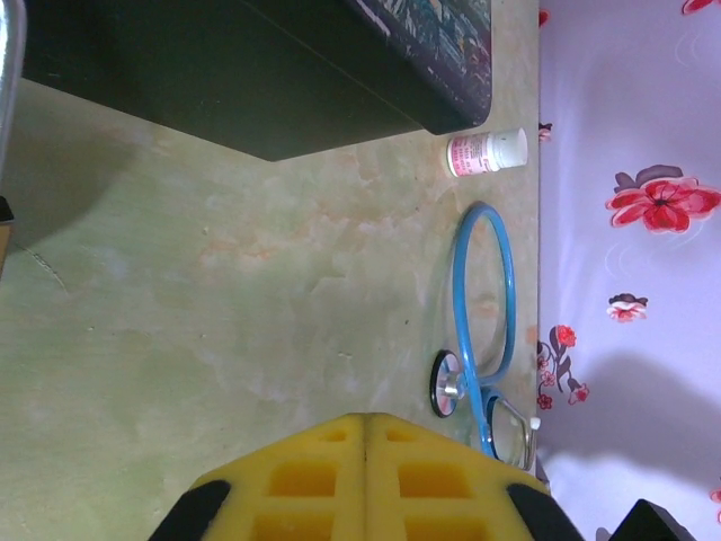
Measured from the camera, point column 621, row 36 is 595 millimetres away.
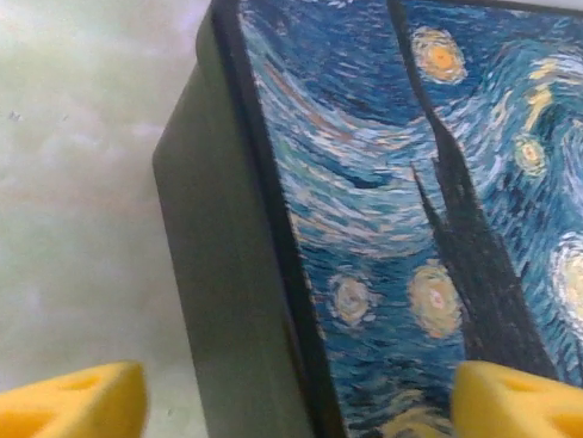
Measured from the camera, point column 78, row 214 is 153 millimetres away.
